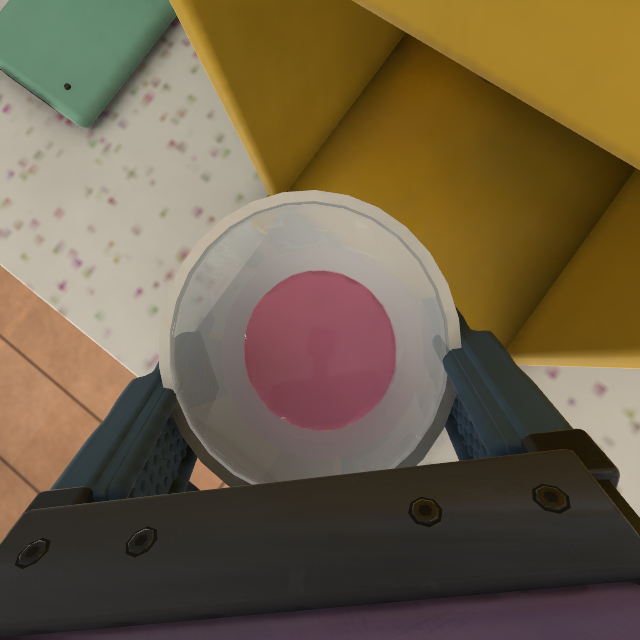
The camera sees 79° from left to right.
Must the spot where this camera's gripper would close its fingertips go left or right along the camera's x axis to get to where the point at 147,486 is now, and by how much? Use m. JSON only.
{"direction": "left", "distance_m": 0.041}

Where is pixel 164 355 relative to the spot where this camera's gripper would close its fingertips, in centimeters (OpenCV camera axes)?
(-4.5, 0.1, -3.5)

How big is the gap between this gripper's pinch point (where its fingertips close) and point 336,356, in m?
0.020

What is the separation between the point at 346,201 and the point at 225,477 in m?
0.089

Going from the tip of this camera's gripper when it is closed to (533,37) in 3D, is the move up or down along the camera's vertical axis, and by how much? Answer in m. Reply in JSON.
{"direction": "up", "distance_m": 0.054}

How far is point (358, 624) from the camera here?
0.045 meters

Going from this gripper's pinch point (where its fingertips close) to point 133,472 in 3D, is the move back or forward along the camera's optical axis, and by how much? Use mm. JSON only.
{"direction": "back", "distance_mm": 63}

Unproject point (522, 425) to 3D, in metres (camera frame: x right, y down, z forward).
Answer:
(0.042, 0.022, 0.080)

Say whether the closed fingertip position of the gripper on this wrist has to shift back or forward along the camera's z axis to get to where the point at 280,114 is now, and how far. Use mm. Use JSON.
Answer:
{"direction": "forward", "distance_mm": 118}

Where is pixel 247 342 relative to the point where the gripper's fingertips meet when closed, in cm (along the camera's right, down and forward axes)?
(-3.0, 0.0, 1.7)

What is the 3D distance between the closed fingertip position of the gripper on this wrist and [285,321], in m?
0.024

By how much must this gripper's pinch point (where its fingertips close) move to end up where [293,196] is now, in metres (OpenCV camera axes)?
(-0.006, -0.048, -0.033)

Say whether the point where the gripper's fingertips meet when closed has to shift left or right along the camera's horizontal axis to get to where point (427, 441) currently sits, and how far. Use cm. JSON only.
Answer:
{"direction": "right", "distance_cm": 3.2}

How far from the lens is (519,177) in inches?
13.63

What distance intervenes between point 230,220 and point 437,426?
8.7 cm

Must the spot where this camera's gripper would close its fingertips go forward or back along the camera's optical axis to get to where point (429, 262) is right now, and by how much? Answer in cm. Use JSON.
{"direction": "back", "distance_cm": 3.9}

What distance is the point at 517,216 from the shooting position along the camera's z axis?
34.3 centimetres

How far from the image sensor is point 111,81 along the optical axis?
40.4cm

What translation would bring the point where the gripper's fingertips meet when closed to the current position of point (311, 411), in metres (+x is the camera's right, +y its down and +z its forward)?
(-0.001, 0.030, 0.015)

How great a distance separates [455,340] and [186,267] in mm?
84
